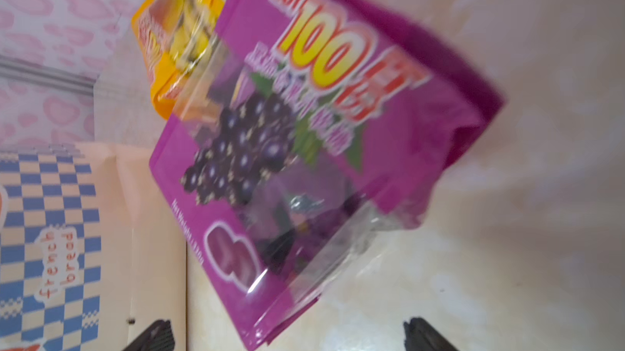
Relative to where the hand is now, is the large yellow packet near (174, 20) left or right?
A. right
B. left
B
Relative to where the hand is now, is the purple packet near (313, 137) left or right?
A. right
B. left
A
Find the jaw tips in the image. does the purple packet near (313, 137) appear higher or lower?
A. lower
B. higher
B
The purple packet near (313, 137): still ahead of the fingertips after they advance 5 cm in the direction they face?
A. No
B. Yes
A
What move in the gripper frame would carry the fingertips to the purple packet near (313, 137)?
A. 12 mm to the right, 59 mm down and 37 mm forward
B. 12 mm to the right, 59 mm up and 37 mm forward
B
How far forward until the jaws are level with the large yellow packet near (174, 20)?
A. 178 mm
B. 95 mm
A
